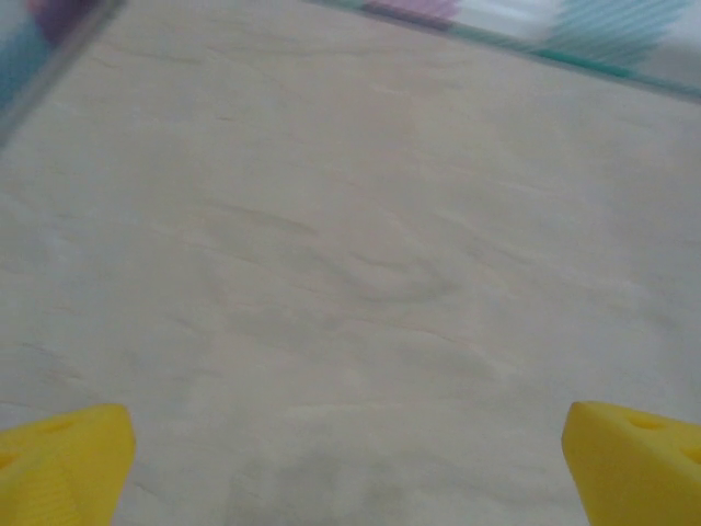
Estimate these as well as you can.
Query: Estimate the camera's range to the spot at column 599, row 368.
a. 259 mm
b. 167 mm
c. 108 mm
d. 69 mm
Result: a
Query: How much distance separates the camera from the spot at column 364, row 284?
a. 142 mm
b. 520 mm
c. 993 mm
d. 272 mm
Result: d
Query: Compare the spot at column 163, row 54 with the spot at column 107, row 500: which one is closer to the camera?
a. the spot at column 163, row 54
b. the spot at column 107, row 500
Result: b
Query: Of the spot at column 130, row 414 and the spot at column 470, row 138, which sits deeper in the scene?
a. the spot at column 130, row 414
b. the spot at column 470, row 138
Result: b
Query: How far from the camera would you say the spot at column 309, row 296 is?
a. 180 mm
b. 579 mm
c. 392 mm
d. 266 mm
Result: d
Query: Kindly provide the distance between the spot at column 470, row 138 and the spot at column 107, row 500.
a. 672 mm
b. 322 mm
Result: b
